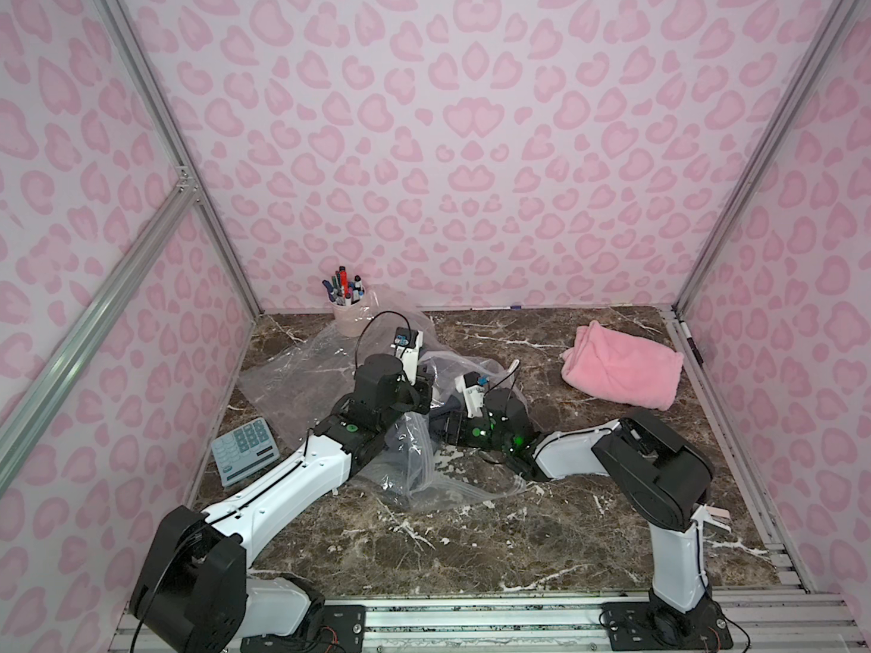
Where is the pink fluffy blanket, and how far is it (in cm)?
(611, 365), 106.2 cm
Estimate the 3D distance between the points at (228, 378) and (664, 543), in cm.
103.5
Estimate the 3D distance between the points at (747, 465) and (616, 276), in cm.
54.3
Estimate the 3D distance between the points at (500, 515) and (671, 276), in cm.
78.8
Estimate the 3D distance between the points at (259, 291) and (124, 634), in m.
0.798
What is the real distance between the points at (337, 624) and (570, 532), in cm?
44.8
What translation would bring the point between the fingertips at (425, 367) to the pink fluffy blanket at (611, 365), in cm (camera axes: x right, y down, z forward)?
43.4, 0.5, 22.2
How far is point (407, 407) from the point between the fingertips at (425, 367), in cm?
16.7
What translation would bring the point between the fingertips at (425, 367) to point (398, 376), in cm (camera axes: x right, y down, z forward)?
-3.0, 0.3, -20.2
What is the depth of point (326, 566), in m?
0.819
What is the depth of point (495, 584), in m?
0.797
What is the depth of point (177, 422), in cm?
94.0
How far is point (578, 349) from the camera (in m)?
1.088
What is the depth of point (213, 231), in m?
1.034
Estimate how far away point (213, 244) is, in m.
1.062
